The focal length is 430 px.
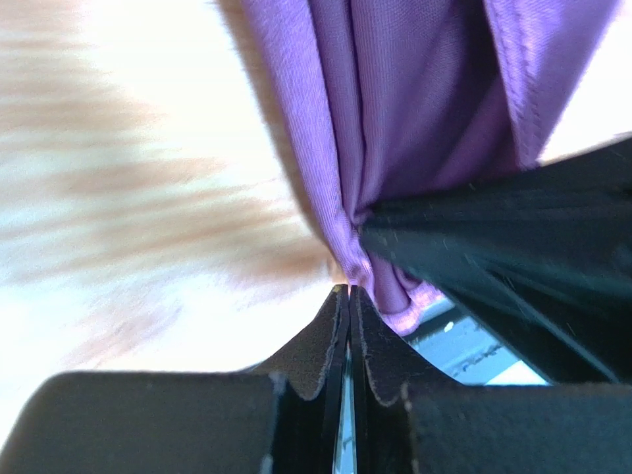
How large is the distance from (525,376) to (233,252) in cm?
34.3

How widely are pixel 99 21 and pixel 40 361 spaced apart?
0.272 feet

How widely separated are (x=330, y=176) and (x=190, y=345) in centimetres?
7.0

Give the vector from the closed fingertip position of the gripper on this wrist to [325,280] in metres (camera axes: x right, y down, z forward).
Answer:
(-0.008, -0.004, 0.009)

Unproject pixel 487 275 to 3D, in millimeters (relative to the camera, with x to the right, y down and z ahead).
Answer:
(47, 11, 114)

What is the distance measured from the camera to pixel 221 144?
10.5 centimetres

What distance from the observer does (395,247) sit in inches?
5.07

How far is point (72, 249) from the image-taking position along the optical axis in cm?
10.0

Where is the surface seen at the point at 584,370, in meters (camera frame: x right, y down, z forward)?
(0.075, 0.038, 0.113)

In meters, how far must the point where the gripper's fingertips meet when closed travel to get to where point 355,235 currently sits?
0.024

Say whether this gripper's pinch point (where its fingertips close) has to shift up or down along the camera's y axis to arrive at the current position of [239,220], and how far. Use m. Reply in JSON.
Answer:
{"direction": "up", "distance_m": 0.025}

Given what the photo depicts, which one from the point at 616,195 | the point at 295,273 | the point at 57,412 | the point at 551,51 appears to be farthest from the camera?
the point at 295,273

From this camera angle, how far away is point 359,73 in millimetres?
108

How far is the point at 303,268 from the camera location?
0.482ft

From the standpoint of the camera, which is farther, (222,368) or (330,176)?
(222,368)

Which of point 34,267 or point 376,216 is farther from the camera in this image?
point 376,216

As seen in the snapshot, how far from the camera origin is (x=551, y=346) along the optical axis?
120 mm

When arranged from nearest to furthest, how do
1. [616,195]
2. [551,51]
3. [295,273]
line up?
[616,195] → [551,51] → [295,273]

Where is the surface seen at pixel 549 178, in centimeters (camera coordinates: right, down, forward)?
(5.7, -1.4, 10.0)

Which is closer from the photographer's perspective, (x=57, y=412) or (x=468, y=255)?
(x=57, y=412)

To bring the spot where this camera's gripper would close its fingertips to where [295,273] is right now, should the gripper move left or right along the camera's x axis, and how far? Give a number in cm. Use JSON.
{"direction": "left", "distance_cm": 1.8}

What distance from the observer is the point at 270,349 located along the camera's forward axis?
163 mm

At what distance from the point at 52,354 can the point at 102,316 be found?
0.049ft

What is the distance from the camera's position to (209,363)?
0.148 metres

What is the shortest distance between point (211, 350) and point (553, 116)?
0.130m

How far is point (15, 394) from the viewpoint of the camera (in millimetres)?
113
